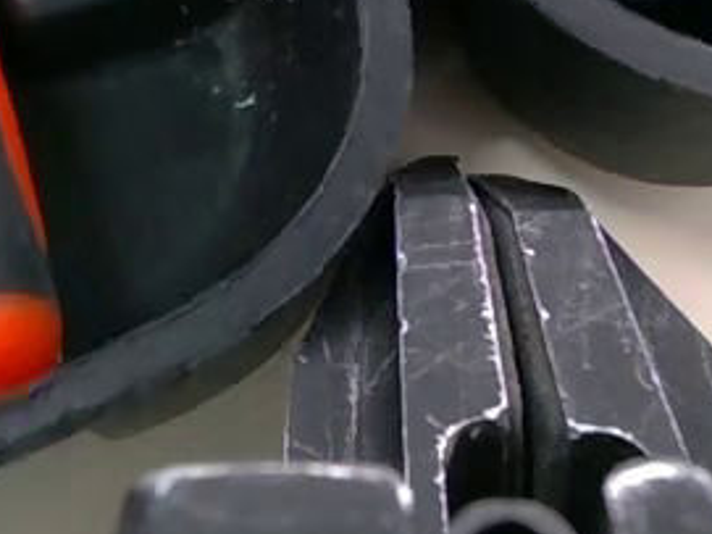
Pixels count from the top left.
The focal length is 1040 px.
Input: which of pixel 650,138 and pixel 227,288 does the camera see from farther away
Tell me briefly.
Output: Pixel 650,138, I'd say.
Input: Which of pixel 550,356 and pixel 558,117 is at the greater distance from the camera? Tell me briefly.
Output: Pixel 558,117, by depth.
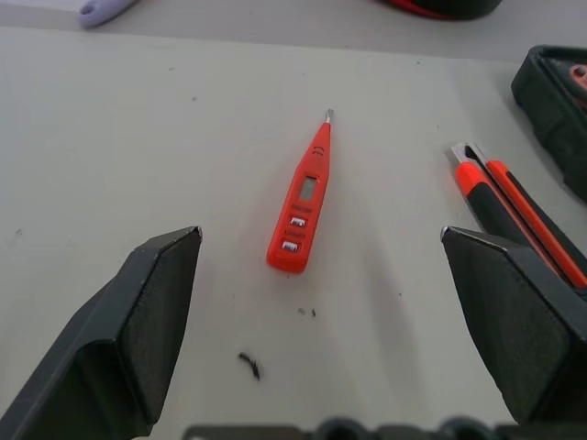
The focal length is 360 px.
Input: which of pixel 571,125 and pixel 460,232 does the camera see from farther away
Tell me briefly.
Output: Pixel 571,125, I'd say.
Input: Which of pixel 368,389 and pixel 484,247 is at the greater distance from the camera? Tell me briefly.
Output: Pixel 368,389, by depth.
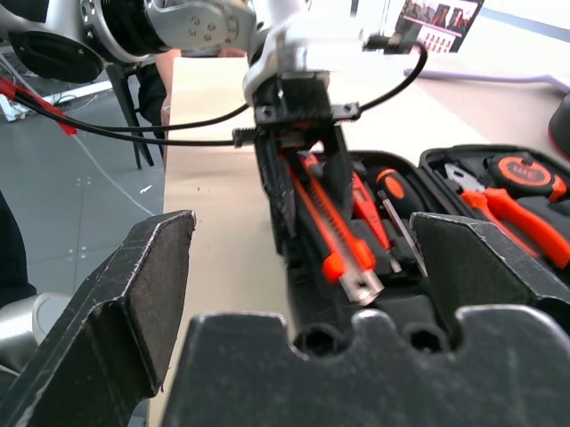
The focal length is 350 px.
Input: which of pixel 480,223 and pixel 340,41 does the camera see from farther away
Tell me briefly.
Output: Pixel 340,41, I'd say.
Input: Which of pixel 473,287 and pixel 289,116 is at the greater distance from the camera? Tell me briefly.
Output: Pixel 289,116, by depth.
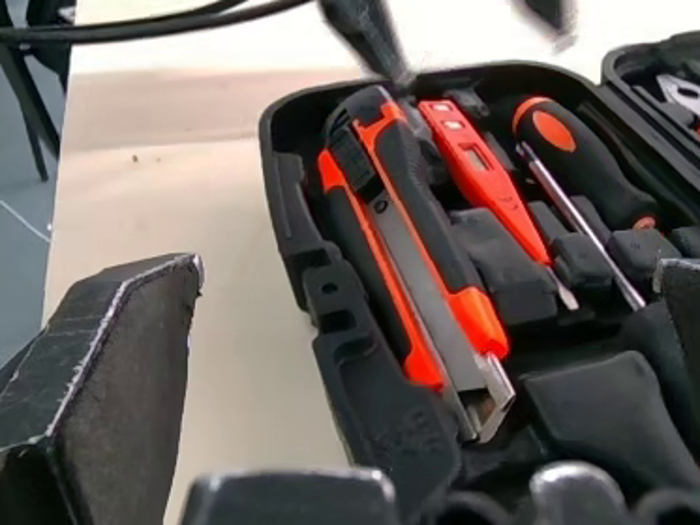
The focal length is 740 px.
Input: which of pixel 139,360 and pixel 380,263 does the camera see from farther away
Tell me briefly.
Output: Pixel 380,263, I'd say.
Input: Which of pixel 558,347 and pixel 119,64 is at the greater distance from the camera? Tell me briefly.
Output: Pixel 119,64, by depth.
